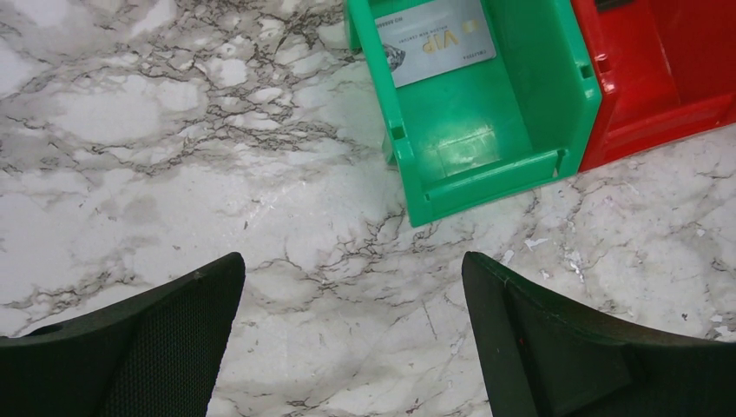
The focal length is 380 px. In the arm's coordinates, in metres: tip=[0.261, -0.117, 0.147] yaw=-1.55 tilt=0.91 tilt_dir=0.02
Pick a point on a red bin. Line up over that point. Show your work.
Red bin: at (660, 43)
Going straight down, the gripper lands at: (358, 244)
Offset right in the image ≈ 0.233 m
Offset up in the image ≈ 0.156 m
Image right, in the arm's axes = (cos(yaw), sin(yaw)) = (cos(-1.55), sin(-1.55)) = (0.021, -1.000)
Image up, in the arm's axes = (-sin(yaw), cos(yaw)) = (1.000, 0.021)
Move = offset right × image right + offset up × image up = 0.233 × (0.021, -1.000) + 0.156 × (1.000, 0.021) = (0.161, -0.230) m
Goal = tip + move = (0.261, -0.117) + (0.161, -0.230) = (0.422, -0.347) m
Distance to move = √(0.161² + (-0.230)²) = 0.281 m
Lined up before the move (within 0.02 m)? 0.281 ≥ 0.02, so no
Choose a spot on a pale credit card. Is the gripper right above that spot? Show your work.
Pale credit card: at (436, 35)
Going straight down, the gripper lands at: (358, 244)
Offset right in the image ≈ 0.058 m
Offset up in the image ≈ 0.159 m
Image right, in the arm's axes = (cos(yaw), sin(yaw)) = (cos(-1.55), sin(-1.55)) = (0.021, -1.000)
Image up, in the arm's axes = (-sin(yaw), cos(yaw)) = (1.000, 0.021)
Move = offset right × image right + offset up × image up = 0.058 × (0.021, -1.000) + 0.159 × (1.000, 0.021) = (0.160, -0.055) m
Goal = tip + move = (0.261, -0.117) + (0.160, -0.055) = (0.421, -0.172) m
Distance to move = √(0.160² + (-0.055)²) = 0.169 m
Lined up (within 0.02 m)? 0.169 ≥ 0.02, so no
